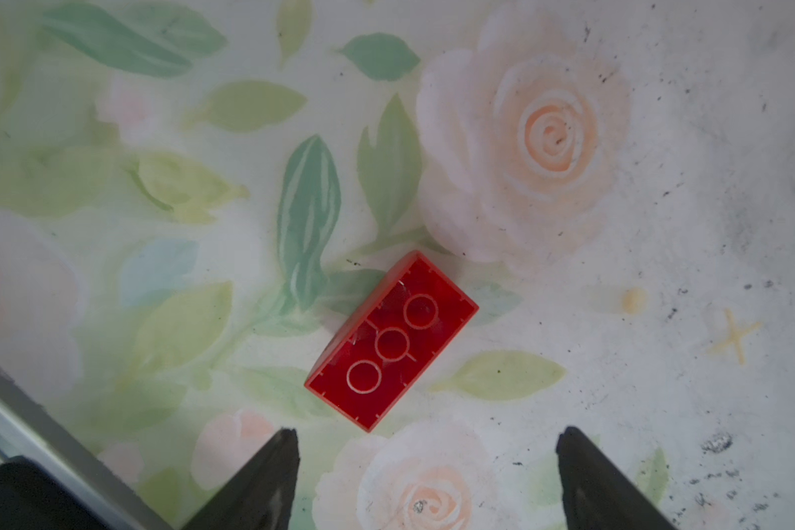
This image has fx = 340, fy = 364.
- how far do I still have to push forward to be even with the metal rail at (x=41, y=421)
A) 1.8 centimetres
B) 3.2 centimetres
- B) 3.2 centimetres
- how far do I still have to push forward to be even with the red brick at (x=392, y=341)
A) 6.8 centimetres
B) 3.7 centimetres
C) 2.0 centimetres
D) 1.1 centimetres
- B) 3.7 centimetres
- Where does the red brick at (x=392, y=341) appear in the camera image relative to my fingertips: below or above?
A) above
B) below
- A) above
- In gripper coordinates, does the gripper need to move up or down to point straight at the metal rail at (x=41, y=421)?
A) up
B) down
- B) down
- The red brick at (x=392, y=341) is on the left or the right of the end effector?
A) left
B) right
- A) left
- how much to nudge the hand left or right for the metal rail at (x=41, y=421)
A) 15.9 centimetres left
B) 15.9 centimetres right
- A) 15.9 centimetres left
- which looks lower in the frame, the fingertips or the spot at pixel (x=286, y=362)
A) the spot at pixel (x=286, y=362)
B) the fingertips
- B) the fingertips
